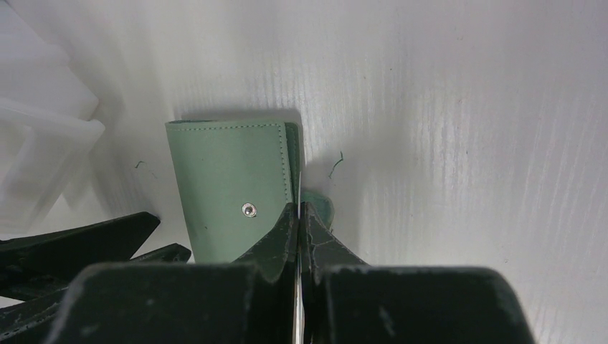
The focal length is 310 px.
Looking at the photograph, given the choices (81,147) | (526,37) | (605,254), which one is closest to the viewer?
(526,37)

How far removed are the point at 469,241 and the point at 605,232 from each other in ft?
0.194

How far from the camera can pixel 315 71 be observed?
15.8 centimetres

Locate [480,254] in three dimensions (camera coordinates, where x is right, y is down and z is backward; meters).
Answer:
(0.098, 0.045, -0.170)

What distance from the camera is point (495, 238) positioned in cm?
16.4

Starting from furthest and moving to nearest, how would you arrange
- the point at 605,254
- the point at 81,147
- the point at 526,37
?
the point at 81,147 → the point at 605,254 → the point at 526,37

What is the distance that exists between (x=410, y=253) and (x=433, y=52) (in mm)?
110

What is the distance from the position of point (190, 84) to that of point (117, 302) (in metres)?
0.168

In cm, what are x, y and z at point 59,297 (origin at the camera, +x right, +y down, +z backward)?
(-11.1, 5.7, -14.0)

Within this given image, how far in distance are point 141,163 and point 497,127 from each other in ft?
0.697

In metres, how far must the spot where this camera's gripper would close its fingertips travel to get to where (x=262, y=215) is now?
0.036

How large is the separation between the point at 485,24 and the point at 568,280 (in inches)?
5.47

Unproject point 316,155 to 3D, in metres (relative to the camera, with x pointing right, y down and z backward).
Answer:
(0.008, -0.010, -0.174)

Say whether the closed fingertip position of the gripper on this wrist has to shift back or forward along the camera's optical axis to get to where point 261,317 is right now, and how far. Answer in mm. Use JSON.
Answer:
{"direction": "back", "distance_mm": 108}

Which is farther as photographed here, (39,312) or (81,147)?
(81,147)

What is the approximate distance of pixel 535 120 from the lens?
0.461 ft

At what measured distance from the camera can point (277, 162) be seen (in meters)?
0.165

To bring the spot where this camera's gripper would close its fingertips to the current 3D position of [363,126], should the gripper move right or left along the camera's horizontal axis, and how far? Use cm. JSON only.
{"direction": "right", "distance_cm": 3.3}

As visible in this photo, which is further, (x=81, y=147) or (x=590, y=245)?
(x=81, y=147)

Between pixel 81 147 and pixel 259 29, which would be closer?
pixel 259 29

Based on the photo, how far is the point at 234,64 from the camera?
0.552 ft

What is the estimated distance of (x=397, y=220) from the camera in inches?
6.92

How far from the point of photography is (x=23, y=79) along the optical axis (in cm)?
17.2

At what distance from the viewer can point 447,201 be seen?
164mm

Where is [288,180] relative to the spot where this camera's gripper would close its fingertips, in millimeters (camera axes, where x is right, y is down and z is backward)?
(-6, -13, -17)

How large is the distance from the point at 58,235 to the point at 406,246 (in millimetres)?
208

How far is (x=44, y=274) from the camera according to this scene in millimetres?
182
